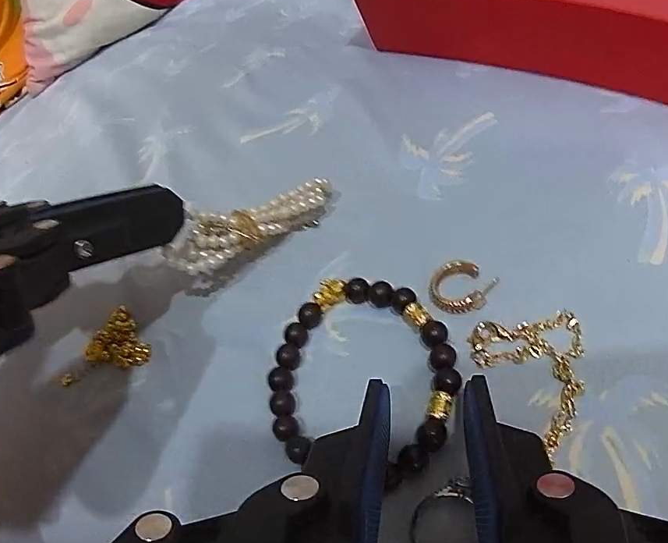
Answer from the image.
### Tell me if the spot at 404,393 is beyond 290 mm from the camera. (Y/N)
N

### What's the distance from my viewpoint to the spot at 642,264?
131 mm

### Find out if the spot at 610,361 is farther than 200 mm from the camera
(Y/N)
N

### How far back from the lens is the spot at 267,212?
183 mm

